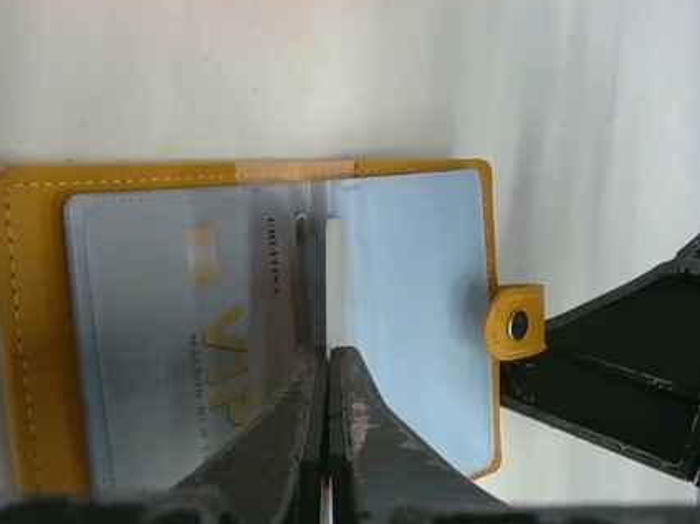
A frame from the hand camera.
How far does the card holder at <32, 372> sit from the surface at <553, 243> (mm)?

Measured point to point, the surface at <553, 243> and the card holder at <32, 372> are 244 mm apart.

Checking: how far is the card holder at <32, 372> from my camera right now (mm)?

The camera sees the card holder at <32, 372> at a depth of 126 mm.

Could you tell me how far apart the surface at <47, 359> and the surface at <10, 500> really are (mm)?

The straight-line distance between the surface at <47, 359> and the surface at <10, 500> is 103 mm.

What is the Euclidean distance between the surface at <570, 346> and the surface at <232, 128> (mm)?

Going straight from the surface at <570, 346> to the surface at <232, 128> covers 129 mm.

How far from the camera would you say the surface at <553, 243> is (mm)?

From where the picture was taken, the surface at <553, 243> is about 319 mm away.

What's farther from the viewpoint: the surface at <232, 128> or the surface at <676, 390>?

From the camera's viewpoint, the farther of the surface at <232, 128> and the surface at <676, 390> is the surface at <676, 390>.

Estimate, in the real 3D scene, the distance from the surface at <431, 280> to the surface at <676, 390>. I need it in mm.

In the real scene, the surface at <431, 280> and the surface at <676, 390> are separated by 80 mm, point to point.

